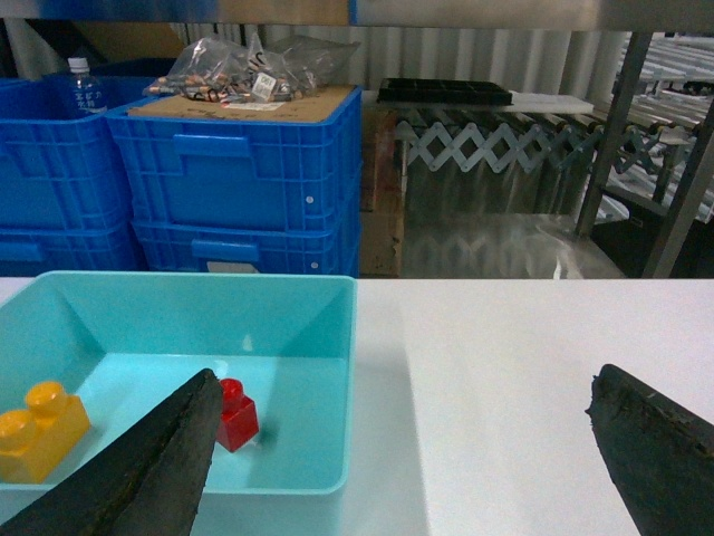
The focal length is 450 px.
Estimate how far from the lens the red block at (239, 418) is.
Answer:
Roughly 0.372 meters.
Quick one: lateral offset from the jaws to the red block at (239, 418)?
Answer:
0.114 meters to the left to line up with the red block at (239, 418).
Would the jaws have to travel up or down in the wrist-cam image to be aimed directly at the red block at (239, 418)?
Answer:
The answer is down.
